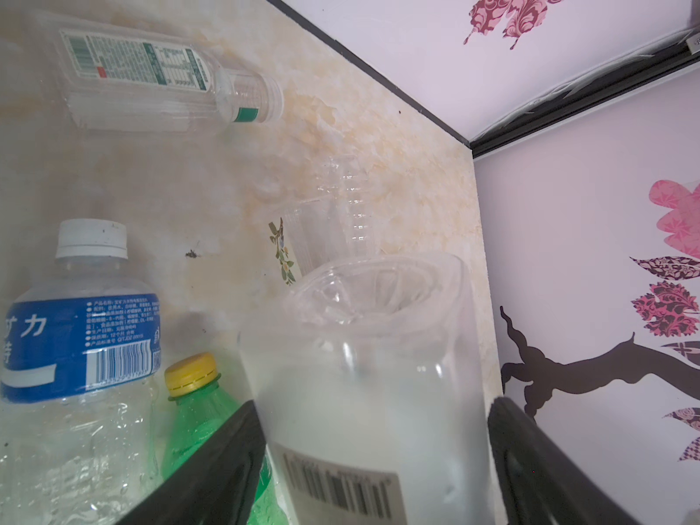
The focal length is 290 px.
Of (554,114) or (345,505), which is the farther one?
(554,114)

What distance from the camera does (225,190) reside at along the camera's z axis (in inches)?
11.12

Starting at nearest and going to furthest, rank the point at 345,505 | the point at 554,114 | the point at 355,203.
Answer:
the point at 345,505
the point at 355,203
the point at 554,114

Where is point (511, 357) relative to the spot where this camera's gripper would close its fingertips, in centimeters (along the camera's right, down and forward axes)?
(35.9, 15.2, 54.3)

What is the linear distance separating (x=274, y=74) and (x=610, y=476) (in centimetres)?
80.6

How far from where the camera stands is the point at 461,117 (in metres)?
0.635

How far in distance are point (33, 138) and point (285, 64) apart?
0.787ft

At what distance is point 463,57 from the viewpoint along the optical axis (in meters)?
0.490

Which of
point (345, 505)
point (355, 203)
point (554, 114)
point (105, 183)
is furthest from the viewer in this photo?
point (554, 114)

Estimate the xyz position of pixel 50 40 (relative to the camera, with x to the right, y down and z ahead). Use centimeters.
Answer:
(-16.5, -11.5, 17.3)

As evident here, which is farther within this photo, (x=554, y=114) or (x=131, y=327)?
(x=554, y=114)

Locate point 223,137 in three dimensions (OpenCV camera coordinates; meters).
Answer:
(-0.119, -0.113, 0.289)

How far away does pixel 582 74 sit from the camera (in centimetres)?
52.8

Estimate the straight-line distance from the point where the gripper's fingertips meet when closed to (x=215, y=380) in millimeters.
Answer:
165

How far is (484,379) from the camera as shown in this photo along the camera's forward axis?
21.22 inches

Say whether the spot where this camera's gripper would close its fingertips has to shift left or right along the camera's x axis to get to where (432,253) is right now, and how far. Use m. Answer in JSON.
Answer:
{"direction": "right", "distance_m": 0.135}

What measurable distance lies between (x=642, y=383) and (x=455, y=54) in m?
0.628

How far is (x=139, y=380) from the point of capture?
18.3cm

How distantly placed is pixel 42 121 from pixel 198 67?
0.345ft

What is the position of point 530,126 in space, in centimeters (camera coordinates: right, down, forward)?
(40.8, -28.8, 61.5)

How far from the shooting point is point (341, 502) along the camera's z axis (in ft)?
0.257

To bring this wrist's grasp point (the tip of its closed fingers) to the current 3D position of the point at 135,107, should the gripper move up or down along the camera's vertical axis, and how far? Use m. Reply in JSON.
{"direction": "up", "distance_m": 0.143}

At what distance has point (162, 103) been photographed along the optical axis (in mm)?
211

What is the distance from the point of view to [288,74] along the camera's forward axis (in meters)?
0.350

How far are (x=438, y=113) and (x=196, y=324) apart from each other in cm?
60.2

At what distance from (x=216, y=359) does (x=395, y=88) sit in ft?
1.621

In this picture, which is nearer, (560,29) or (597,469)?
(560,29)
